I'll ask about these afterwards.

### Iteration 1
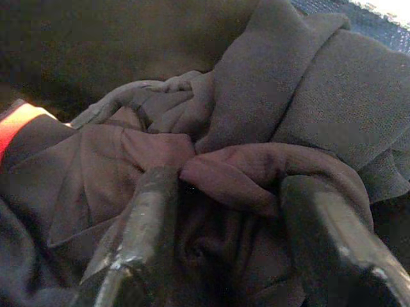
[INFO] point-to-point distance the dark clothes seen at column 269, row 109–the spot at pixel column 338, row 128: 0.027 m
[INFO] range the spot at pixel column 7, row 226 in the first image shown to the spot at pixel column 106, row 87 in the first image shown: 0.121 m
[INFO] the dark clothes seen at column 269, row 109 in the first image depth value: 0.105 m

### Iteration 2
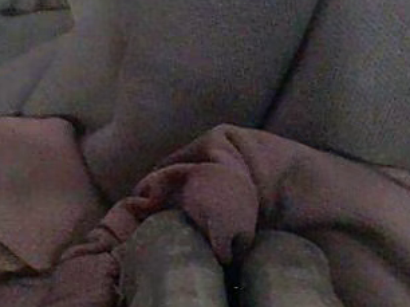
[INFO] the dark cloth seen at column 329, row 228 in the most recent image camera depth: 0.096 m

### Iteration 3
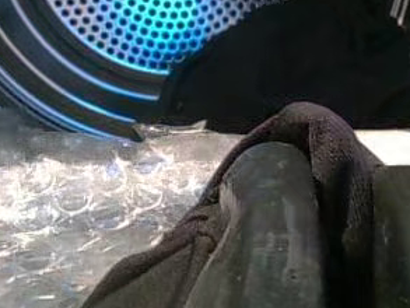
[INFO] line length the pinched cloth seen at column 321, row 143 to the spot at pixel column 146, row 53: 0.643 m
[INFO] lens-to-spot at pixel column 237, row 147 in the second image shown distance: 0.099 m
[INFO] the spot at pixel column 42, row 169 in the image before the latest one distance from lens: 0.114 m
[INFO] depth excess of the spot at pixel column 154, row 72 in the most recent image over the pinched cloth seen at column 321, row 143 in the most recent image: 0.628 m
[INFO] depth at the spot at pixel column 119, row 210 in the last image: 0.154 m
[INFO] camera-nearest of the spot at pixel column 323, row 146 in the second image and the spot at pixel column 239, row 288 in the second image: The spot at pixel column 239, row 288 in the second image
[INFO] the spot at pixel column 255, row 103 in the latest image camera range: 0.318 m
